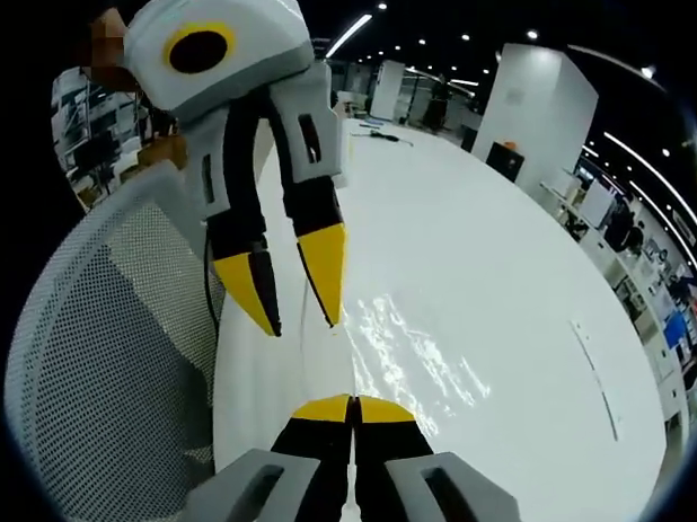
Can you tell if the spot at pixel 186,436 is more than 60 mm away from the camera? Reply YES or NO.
YES
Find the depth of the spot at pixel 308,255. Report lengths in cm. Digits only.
13.4
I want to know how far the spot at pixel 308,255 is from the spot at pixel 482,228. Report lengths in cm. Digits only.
50.1
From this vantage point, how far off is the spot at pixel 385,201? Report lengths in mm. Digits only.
488
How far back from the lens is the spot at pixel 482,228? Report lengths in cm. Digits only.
49.7
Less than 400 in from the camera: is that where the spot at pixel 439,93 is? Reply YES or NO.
YES
